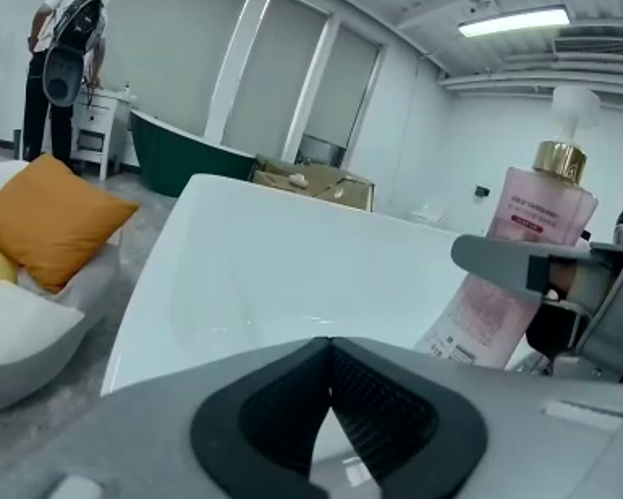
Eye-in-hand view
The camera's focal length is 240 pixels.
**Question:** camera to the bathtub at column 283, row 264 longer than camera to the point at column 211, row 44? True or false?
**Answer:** False.

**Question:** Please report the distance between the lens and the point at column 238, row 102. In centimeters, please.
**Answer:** 265.5

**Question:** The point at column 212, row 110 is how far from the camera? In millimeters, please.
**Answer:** 2563

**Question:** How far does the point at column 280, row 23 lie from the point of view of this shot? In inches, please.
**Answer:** 90.8

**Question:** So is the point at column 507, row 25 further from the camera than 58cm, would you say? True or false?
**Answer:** True.

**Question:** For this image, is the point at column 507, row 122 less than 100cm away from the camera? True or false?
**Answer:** False.

